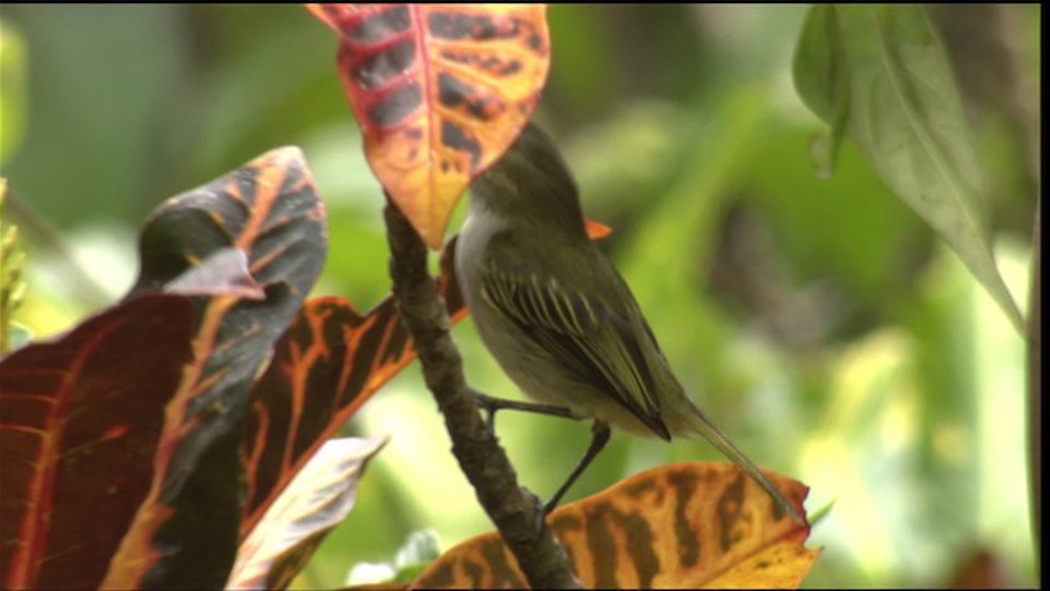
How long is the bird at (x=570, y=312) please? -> Roughly 10.4 cm
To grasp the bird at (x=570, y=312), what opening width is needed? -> Roughly 4.1 cm
